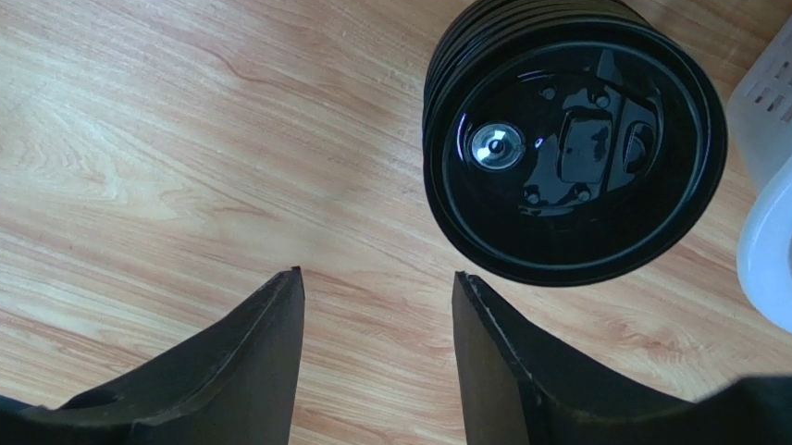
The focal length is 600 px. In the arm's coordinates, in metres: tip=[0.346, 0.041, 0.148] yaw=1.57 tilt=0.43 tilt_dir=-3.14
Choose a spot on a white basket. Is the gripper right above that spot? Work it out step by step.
White basket: at (782, 111)
Spot straight below the gripper: (380, 123)
Gap right in the image: about 0.135 m
Gap up in the image: about 0.023 m
Image right, in the arm's axes = (cos(yaw), sin(yaw)) = (cos(1.57), sin(1.57)) = (0.001, 1.000)
Image up, in the arm's axes = (-sin(yaw), cos(yaw)) = (-1.000, 0.001)
Move = gap right * image right + gap up * image up = 0.135 * (0.001, 1.000) + 0.023 * (-1.000, 0.001) = (-0.023, 0.135) m
Target = tip + move = (0.346, 0.041) + (-0.023, 0.135) = (0.323, 0.176) m
Distance to move = sqrt((-0.023)^2 + 0.135^2) = 0.137 m
Lined up (within 0.02 m)? 0.137 >= 0.02, so no
